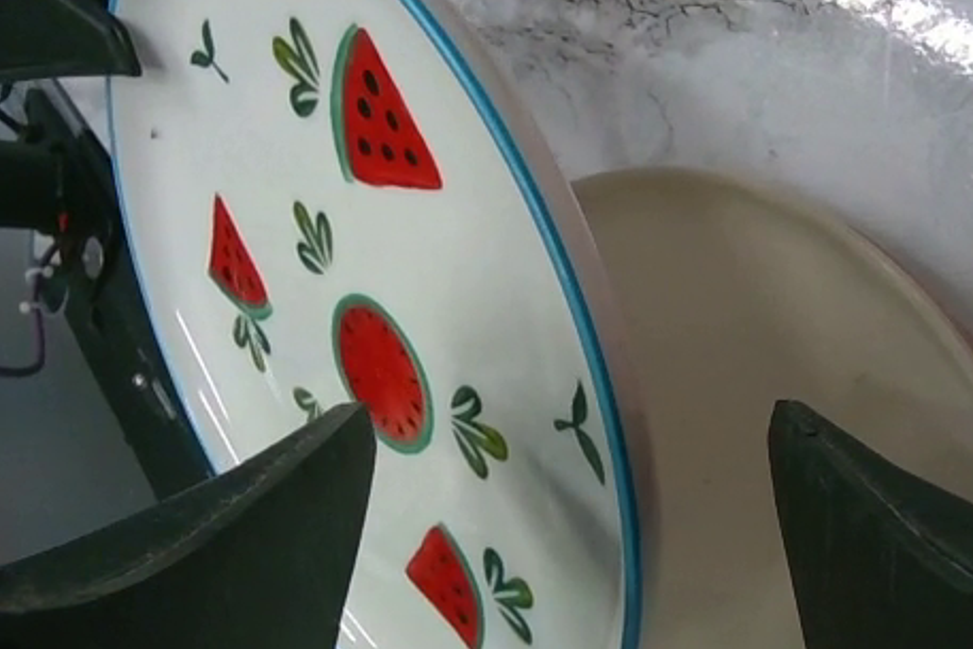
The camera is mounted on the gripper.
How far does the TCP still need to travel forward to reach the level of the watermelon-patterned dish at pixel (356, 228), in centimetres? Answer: 5.0 cm
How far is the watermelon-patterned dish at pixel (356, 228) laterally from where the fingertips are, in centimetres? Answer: left by 4.7 cm
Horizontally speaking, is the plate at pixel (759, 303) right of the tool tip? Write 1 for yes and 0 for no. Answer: 1
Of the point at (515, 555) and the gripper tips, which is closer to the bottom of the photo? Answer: the point at (515, 555)
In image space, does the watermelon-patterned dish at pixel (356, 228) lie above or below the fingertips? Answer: above
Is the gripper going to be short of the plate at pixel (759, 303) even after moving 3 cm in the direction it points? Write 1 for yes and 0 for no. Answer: 1
